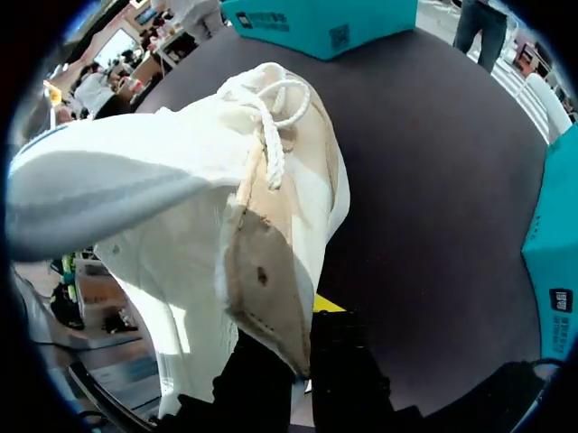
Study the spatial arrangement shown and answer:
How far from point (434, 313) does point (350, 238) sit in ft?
0.421

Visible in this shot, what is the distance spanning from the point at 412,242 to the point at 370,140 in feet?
0.397

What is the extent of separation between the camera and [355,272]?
17.8cm

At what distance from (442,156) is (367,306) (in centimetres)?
19.1

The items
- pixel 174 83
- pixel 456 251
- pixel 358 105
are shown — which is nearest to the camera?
pixel 456 251

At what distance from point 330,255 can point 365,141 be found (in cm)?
13.3

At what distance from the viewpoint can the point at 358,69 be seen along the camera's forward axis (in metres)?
0.212

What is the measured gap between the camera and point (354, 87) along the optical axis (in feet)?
0.684

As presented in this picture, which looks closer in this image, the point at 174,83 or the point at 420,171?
the point at 420,171

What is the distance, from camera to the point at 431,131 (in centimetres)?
17.6

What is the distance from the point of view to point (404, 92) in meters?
0.191

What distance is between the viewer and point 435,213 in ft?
0.542

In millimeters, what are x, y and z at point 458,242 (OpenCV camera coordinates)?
(169, 22, 153)

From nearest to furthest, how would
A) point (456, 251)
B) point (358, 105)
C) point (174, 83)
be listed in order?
point (456, 251) → point (358, 105) → point (174, 83)

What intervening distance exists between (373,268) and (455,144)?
0.188 m

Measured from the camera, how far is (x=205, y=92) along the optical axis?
0.288m

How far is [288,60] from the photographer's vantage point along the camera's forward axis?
0.247 metres

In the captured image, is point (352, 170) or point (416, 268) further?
point (352, 170)

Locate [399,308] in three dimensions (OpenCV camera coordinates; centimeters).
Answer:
(9.9, 8.9, 16.1)

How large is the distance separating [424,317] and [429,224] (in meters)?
0.100

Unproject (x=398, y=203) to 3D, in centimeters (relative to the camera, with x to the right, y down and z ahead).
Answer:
(9.9, -1.9, 17.7)

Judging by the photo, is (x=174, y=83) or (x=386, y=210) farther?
(x=174, y=83)

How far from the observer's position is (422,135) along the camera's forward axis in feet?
0.585
